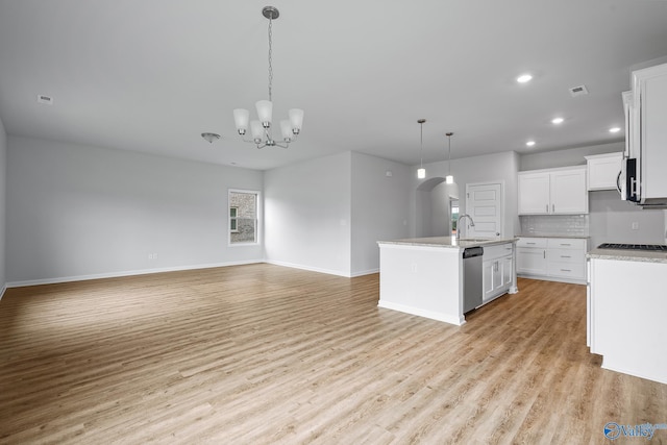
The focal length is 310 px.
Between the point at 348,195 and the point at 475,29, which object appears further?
the point at 348,195

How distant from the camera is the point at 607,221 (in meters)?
6.01

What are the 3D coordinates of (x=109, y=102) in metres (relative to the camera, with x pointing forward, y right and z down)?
(4.05, -2.94, -1.58)

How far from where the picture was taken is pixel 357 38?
2.64 m

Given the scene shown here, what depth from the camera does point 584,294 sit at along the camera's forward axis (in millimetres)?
5004

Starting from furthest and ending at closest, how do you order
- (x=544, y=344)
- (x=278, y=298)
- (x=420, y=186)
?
1. (x=420, y=186)
2. (x=278, y=298)
3. (x=544, y=344)

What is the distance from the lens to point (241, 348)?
9.55ft

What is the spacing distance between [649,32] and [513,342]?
292 cm

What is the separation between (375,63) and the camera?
3.06 metres

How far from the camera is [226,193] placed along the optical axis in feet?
27.9

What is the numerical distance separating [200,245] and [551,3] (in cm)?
794

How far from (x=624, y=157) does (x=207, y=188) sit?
799 cm

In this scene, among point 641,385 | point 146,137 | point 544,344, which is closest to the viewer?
point 641,385

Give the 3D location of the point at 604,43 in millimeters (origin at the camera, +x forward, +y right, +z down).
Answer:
(2684, 2366, -1563)

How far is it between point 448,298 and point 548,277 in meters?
3.92

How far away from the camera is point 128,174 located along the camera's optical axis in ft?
22.4

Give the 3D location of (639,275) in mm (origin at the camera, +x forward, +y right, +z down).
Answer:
(2391, 2375, 413)

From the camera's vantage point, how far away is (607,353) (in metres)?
2.51

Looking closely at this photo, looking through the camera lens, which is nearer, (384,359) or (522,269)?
(384,359)

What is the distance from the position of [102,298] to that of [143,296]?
1.88 feet

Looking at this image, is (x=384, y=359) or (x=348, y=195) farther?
(x=348, y=195)

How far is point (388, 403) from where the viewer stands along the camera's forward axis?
2.01 metres

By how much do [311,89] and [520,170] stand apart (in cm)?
560
